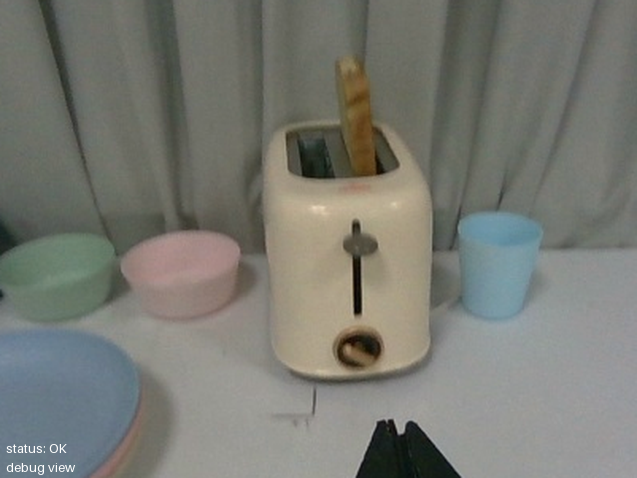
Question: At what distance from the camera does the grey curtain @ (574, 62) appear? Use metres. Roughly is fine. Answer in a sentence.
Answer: It's roughly 0.60 metres from the lens.

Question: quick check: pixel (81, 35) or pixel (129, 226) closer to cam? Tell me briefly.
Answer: Looks like pixel (81, 35).

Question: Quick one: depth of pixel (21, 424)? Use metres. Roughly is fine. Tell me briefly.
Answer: Around 0.47 metres.

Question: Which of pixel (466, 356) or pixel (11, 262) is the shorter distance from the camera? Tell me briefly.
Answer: Looks like pixel (466, 356).

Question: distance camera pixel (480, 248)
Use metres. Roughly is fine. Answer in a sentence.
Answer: That's 0.56 metres.

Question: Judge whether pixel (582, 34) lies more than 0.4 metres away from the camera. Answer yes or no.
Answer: yes

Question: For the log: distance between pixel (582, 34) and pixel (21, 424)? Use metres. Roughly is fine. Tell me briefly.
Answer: Looks like 0.58 metres.

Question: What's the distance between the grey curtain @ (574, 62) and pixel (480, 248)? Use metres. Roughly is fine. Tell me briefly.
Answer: approx 0.20 metres

